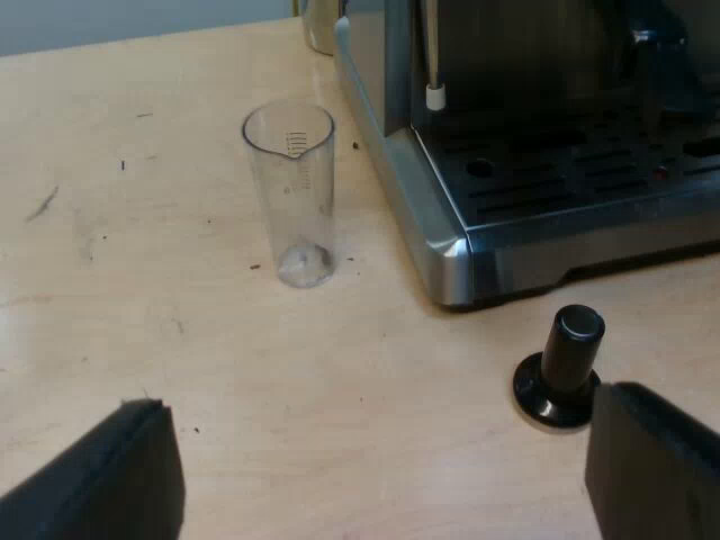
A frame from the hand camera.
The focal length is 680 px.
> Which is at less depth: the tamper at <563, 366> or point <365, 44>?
The tamper at <563, 366>, by the look of it.
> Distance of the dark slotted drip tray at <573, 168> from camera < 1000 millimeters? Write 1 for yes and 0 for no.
1
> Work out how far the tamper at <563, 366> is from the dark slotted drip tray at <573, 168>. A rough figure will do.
I'd say 150 millimeters.
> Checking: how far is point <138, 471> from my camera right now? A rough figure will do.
98 millimeters.
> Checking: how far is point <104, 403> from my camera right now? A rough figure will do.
Depth: 390 millimeters.
